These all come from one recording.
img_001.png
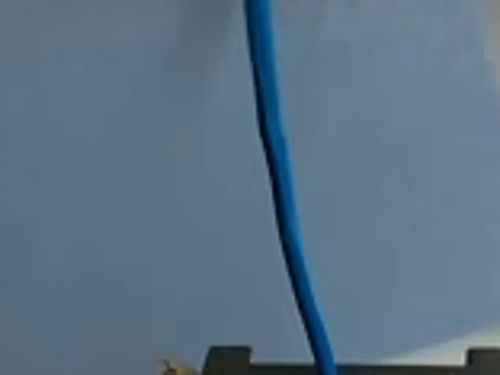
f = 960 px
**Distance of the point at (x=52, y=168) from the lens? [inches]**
29.2 inches

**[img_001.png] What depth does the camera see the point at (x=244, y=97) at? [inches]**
27.8 inches

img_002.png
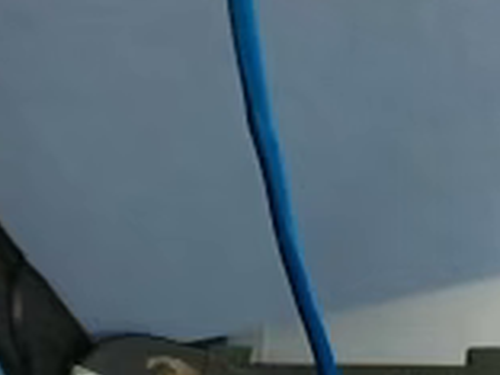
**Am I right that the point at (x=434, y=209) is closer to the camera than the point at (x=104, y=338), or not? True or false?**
true

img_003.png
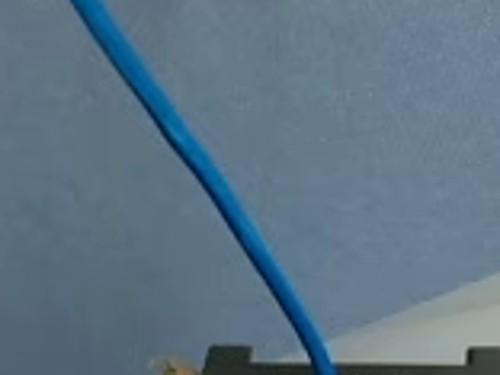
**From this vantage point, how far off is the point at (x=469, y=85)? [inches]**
26.4 inches

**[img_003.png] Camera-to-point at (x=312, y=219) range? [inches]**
29.3 inches

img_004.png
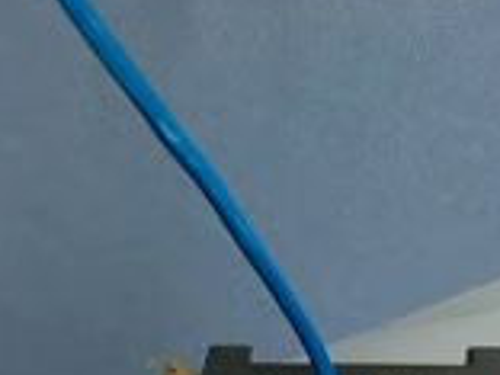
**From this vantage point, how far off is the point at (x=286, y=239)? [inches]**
29.8 inches

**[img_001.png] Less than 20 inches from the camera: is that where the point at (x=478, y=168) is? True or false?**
false

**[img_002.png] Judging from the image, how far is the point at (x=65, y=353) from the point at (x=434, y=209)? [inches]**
15.1 inches

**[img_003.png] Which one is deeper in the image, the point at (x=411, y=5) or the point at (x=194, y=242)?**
the point at (x=194, y=242)

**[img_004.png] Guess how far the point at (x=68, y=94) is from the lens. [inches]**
27.8 inches

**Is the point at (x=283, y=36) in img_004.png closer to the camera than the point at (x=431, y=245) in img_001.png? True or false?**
true

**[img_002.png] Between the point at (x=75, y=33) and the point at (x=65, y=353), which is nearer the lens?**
the point at (x=75, y=33)

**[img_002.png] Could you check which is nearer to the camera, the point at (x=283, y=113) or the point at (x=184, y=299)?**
the point at (x=283, y=113)

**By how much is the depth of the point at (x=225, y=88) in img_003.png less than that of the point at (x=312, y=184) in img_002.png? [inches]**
4.8 inches

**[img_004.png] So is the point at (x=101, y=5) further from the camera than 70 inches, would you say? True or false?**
false

